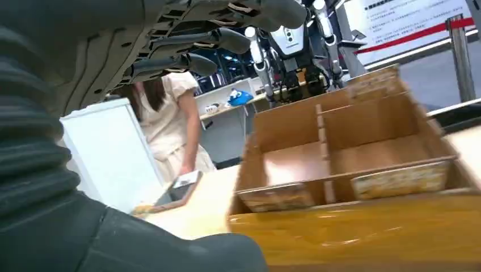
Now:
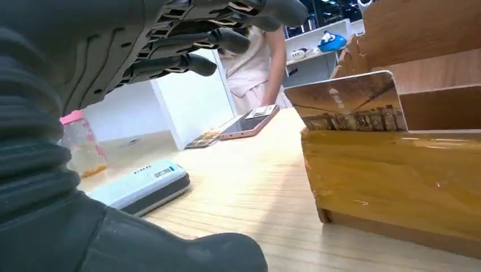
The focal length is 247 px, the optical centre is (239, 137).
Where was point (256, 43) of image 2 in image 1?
[174, 112]
